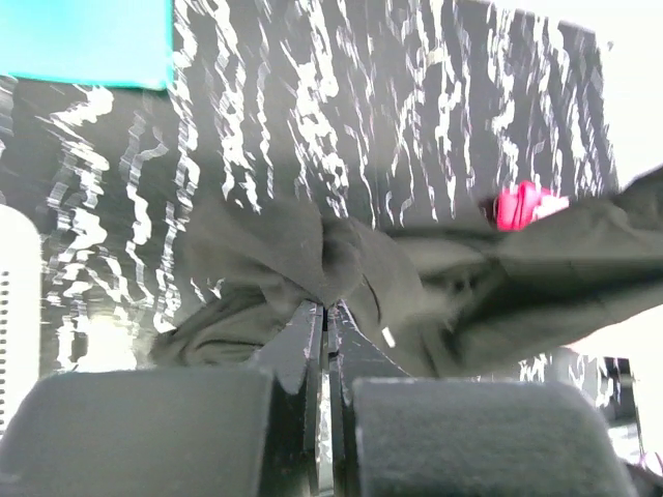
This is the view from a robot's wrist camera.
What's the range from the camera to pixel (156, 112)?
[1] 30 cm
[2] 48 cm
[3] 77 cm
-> 2
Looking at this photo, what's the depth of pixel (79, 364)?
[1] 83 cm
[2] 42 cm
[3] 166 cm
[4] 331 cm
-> 2
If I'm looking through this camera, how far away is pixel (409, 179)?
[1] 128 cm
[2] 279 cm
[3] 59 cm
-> 3
